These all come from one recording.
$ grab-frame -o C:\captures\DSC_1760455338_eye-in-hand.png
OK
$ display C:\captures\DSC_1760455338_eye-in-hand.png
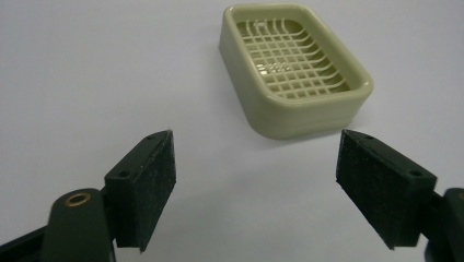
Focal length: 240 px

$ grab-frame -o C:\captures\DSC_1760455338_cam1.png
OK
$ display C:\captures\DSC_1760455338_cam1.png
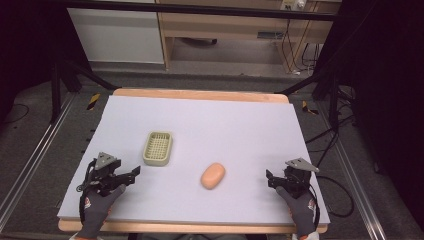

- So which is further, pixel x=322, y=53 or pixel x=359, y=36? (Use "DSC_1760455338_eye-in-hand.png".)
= pixel x=359, y=36
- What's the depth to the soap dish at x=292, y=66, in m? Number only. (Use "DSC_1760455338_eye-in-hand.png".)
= 0.191
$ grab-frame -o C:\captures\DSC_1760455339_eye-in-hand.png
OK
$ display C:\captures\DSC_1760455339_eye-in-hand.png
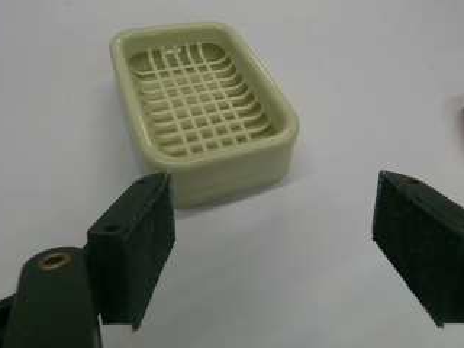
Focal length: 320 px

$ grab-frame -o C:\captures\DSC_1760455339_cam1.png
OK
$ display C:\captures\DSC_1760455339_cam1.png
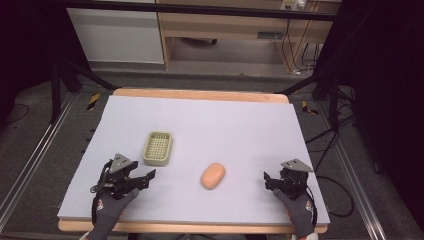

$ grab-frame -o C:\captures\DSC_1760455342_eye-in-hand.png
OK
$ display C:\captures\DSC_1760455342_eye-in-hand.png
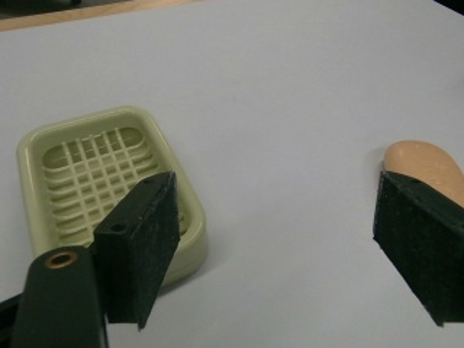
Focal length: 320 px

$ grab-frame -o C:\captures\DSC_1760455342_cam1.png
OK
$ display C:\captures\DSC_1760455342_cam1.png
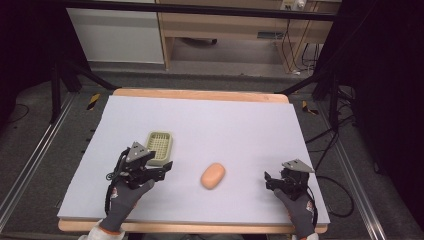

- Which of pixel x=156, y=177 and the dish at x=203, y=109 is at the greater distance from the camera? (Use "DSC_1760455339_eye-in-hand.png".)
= dish at x=203, y=109
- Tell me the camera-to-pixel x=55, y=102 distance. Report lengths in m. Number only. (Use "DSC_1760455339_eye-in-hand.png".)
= 0.206
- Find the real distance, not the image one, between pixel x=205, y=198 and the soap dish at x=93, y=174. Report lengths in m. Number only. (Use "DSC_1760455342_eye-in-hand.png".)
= 0.074
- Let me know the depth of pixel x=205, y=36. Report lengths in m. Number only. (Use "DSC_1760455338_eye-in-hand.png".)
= 0.229
